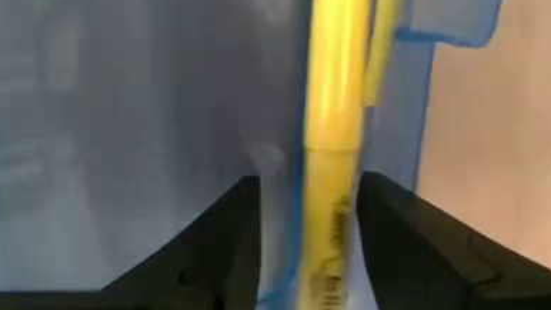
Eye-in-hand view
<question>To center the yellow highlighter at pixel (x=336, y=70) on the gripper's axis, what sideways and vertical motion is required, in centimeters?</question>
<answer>Right by 0.4 centimetres; up by 3.1 centimetres.</answer>
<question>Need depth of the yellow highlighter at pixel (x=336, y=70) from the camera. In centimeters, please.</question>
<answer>9.5 centimetres.</answer>
